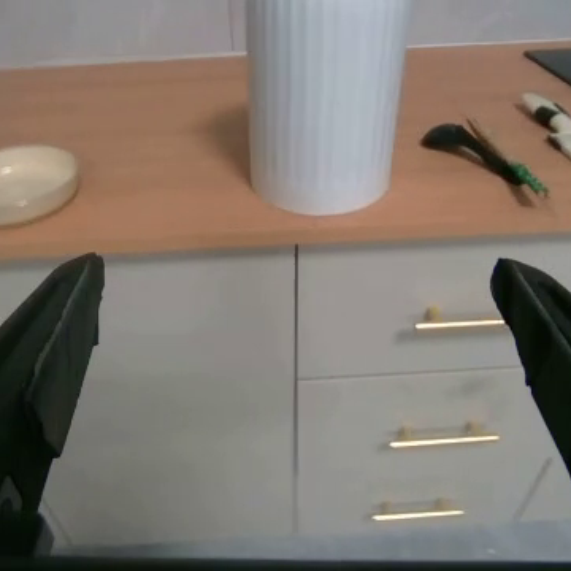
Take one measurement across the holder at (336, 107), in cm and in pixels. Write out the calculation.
True size ≈ 12.6 cm
Edges: (249, 107), (398, 107)
Size in the image = 398 − 249 = 149 px
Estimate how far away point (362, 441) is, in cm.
68.4
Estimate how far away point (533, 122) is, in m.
0.61
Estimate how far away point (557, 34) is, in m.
0.87
